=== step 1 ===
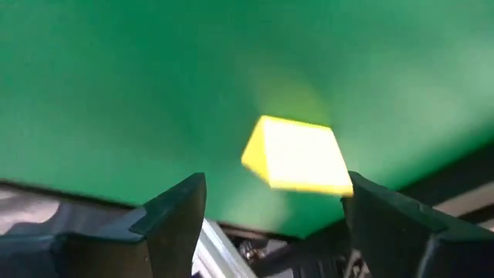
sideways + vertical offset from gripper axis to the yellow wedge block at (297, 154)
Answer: Move 7 mm right and 17 mm up to align with the yellow wedge block at (297, 154).
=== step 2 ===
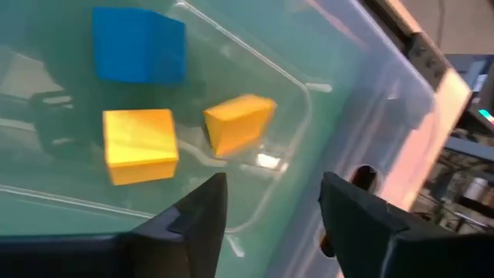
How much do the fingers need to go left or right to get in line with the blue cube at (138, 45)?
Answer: About 58 mm left, I think.
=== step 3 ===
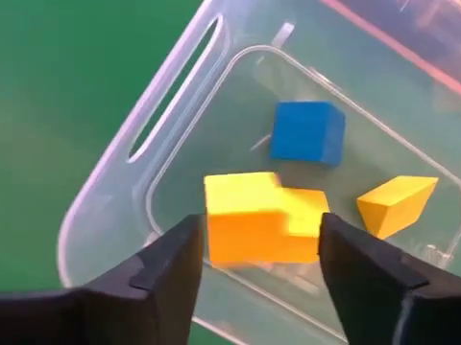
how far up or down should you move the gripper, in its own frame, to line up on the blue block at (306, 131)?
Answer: Nudge it 20 mm up.
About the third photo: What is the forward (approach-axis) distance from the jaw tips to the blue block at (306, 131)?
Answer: Around 61 mm forward.
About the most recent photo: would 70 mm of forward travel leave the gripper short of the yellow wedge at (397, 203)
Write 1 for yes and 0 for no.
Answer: 0
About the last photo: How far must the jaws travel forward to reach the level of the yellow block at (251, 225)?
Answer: 17 mm in the pointing direction.
